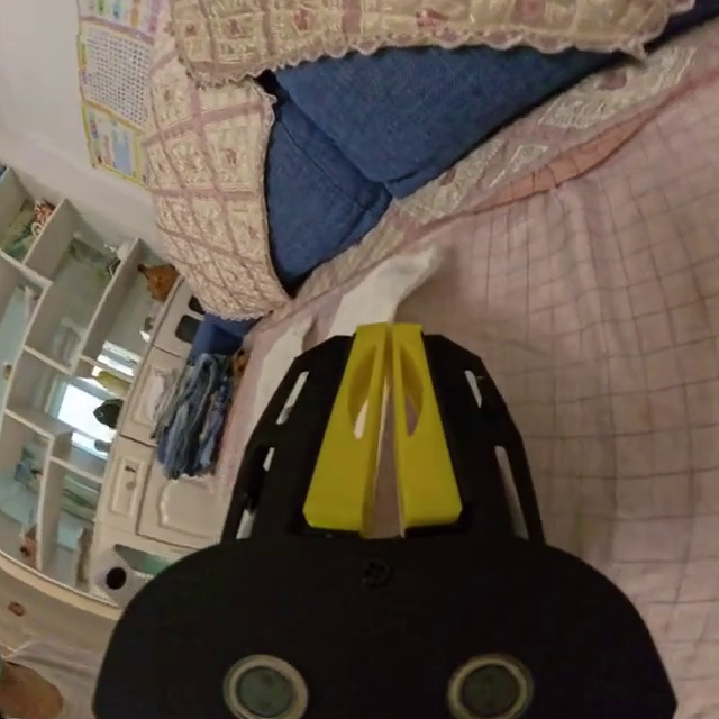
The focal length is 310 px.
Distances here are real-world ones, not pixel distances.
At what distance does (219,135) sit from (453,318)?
0.577m

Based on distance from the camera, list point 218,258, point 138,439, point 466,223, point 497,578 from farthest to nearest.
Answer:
point 138,439 > point 218,258 > point 466,223 > point 497,578

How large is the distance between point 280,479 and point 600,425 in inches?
6.10

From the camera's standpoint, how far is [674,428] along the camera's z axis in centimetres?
9.7

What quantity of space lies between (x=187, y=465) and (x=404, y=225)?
104.2cm

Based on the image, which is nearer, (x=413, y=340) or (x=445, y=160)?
(x=413, y=340)

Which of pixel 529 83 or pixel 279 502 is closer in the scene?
pixel 279 502

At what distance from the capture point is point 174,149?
56.8cm

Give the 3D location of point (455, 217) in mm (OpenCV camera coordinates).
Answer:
(99, -148, 296)

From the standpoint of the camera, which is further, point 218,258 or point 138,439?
point 138,439

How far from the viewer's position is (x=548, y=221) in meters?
0.189

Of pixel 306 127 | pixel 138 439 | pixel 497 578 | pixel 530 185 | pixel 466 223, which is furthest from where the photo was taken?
pixel 138 439

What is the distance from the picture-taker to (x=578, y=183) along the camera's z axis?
16.6cm

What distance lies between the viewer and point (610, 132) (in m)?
0.145

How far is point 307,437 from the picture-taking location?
0.078 meters

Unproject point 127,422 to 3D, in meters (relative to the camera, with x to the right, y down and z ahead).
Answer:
(-1.297, 0.376, 1.494)

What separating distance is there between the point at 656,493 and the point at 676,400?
0.149 feet

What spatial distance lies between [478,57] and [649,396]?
305 mm

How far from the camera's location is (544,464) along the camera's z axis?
0.153 meters

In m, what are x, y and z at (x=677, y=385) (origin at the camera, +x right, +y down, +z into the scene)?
(0.149, 0.018, 0.100)

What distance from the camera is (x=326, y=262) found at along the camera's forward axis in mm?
684

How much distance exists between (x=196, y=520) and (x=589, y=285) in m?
2.106

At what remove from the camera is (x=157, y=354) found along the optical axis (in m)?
1.625
